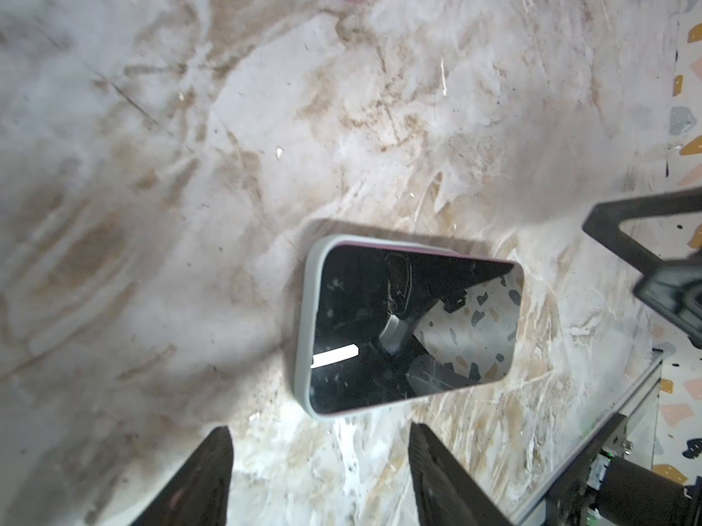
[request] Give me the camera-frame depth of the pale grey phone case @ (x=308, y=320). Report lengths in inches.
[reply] Roughly 4.7 inches
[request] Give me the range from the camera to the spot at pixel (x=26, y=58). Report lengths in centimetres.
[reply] Roughly 7.3 centimetres
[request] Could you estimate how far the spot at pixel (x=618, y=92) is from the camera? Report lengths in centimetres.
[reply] Roughly 33.1 centimetres
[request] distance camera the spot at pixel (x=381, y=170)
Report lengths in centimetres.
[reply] Roughly 15.0 centimetres
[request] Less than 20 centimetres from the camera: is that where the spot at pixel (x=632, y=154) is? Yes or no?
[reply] No
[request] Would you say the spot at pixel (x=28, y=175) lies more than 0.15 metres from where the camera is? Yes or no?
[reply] No
